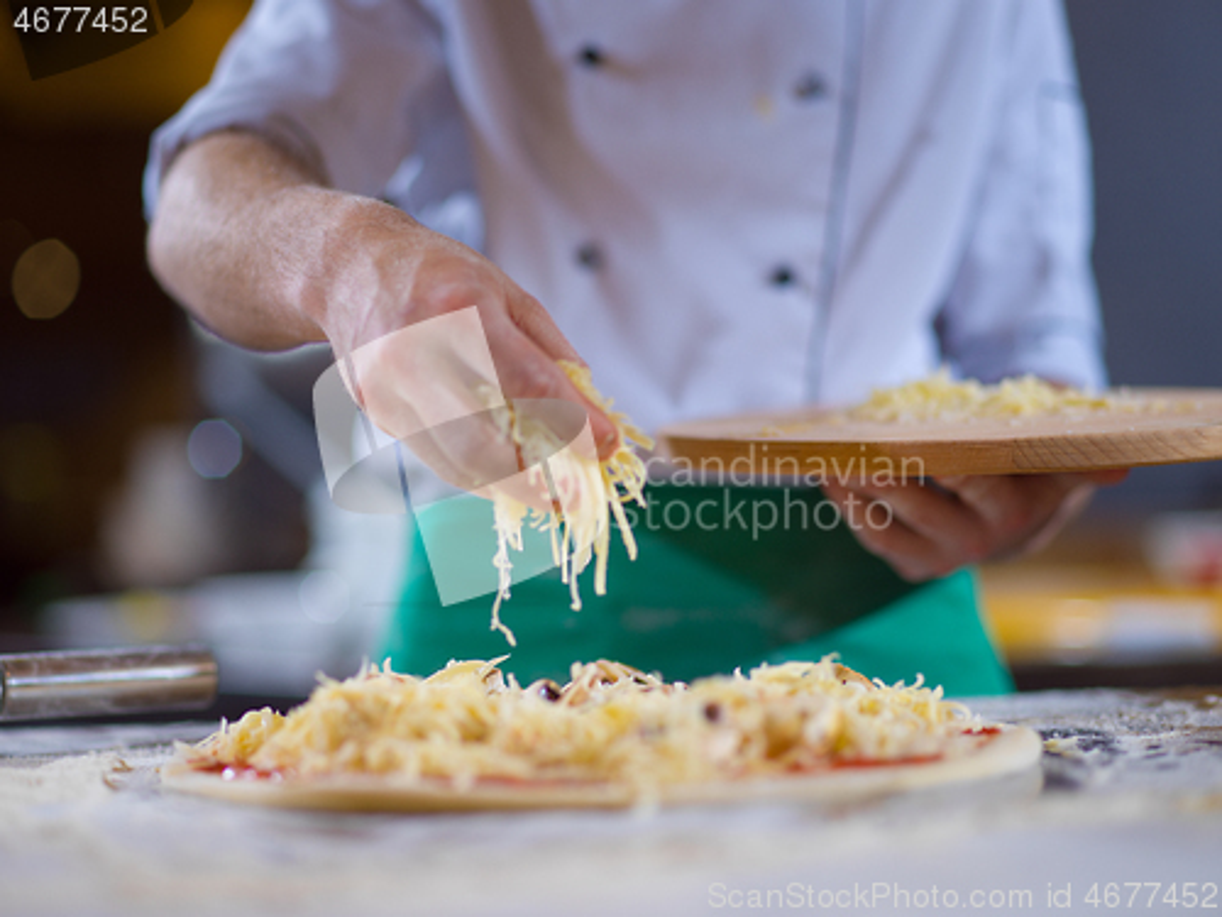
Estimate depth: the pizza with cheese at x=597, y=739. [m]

0.607 m

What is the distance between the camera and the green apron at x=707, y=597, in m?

0.904 m

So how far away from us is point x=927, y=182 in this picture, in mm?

934 mm

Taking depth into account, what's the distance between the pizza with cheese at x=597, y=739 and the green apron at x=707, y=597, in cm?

30.3 cm

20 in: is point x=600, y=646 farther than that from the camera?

yep

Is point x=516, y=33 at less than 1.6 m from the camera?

yep

